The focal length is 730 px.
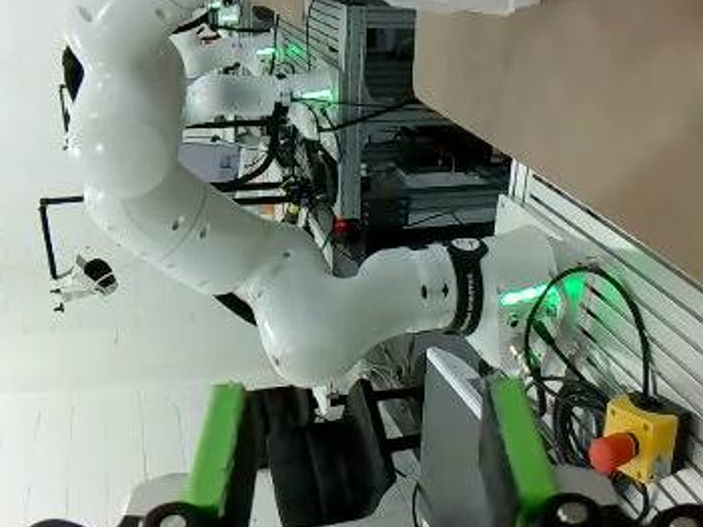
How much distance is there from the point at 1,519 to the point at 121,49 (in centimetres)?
265.9

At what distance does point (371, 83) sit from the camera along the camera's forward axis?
7.850ft

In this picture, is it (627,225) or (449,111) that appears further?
(449,111)

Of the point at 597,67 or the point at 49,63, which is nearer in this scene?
the point at 597,67

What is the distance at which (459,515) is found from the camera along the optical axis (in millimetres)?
1155

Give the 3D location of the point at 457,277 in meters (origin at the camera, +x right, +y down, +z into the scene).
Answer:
(0.131, 0.018, 0.891)

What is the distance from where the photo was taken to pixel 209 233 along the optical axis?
0.745 meters

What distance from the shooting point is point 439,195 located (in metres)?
2.216

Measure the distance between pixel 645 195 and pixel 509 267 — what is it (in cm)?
35.5

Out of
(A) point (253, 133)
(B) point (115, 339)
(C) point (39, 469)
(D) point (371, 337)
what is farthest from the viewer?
(B) point (115, 339)

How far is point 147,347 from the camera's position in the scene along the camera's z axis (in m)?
3.746

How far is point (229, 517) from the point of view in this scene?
0.361 ft

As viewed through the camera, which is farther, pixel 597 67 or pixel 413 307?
pixel 413 307

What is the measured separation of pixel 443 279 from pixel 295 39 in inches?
61.86

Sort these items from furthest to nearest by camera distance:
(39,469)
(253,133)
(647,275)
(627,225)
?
(39,469) > (253,133) > (647,275) > (627,225)

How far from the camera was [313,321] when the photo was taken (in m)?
0.801

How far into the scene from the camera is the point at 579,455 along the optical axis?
0.883 metres

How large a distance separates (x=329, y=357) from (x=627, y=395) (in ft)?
1.100

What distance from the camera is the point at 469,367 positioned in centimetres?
115.5

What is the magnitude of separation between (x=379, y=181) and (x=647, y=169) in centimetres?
170.0

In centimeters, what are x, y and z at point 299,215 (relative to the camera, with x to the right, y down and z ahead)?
(-16.2, -14.9, 225.8)

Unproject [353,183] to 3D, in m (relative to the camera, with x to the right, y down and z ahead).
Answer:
(0.006, -0.218, 1.974)

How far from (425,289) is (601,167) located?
0.321 m
